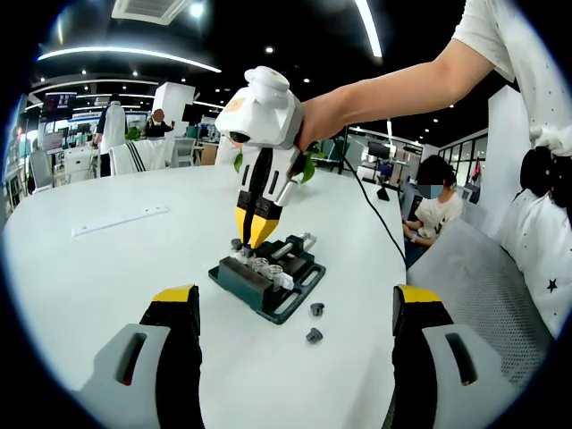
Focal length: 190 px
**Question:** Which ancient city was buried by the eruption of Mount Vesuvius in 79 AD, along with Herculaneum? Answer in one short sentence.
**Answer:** The city of Pompeii was buried by that eruption.

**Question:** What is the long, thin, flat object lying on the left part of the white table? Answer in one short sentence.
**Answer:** It is a flat white strip that looks like a ruler.

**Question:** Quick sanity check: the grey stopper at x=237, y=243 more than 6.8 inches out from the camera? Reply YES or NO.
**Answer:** YES

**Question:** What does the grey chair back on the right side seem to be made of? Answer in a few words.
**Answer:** Woven mesh or fabric

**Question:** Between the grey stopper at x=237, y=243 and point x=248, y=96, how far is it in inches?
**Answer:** 7.3

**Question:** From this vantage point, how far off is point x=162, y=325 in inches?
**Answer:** 2.2

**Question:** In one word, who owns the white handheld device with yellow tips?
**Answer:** Unknown; the photo can't show who owns it.

